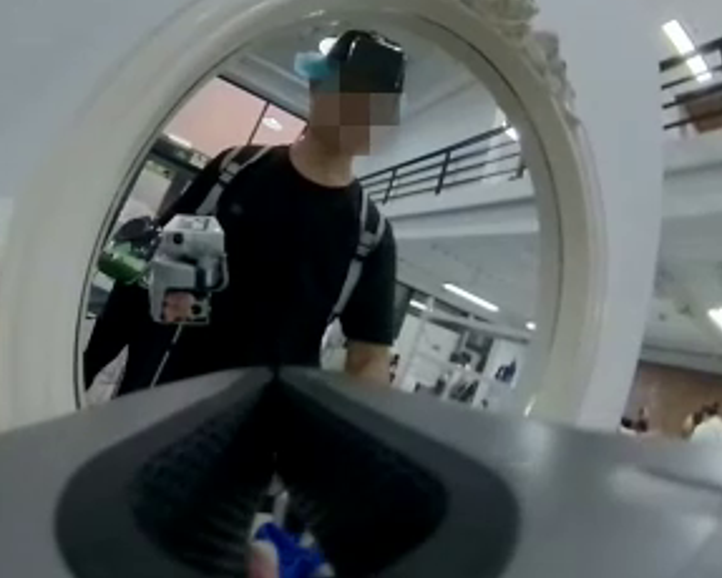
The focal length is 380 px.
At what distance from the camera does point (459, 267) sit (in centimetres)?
396.6

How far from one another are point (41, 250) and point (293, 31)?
0.850 ft

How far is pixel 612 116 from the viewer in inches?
20.31

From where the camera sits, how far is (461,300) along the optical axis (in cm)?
396.9

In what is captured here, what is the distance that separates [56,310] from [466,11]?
43.7cm

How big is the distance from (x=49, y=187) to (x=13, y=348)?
10.8 centimetres

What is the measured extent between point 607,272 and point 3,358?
56.3cm

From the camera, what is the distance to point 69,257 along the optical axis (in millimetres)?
200

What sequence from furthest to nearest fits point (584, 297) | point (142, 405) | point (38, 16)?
1. point (584, 297)
2. point (38, 16)
3. point (142, 405)

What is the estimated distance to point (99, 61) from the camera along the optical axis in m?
0.191

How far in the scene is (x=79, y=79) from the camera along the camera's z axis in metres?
0.187

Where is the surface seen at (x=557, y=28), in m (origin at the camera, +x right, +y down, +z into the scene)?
(0.300, -0.340, 0.447)

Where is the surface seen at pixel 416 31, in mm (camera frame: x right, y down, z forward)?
(70, -260, 340)

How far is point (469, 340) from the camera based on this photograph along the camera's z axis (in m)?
4.018

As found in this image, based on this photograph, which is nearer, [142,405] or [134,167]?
[142,405]

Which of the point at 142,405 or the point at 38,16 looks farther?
the point at 38,16

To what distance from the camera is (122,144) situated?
0.195 meters

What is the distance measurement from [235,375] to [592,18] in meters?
0.733

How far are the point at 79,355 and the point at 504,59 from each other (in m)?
0.475

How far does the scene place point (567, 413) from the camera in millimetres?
428

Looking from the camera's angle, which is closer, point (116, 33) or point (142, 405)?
point (142, 405)

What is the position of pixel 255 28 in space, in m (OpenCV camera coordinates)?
(-0.072, -0.190, 0.227)

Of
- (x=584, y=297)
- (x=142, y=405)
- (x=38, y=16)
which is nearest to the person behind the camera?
(x=142, y=405)
